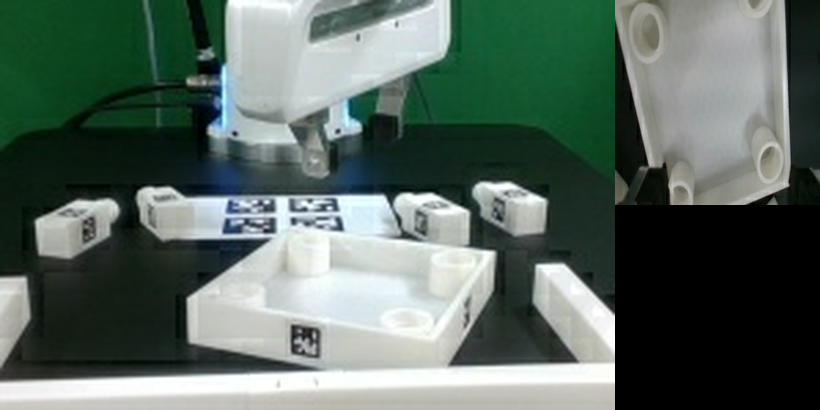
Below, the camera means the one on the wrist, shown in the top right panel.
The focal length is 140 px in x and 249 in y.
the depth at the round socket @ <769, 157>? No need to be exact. 197 mm.
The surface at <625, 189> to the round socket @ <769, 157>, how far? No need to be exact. 195 mm.
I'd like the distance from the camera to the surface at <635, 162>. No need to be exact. 193 mm.
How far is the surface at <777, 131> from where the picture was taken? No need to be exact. 194 mm.
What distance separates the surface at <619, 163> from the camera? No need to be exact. 192 mm.
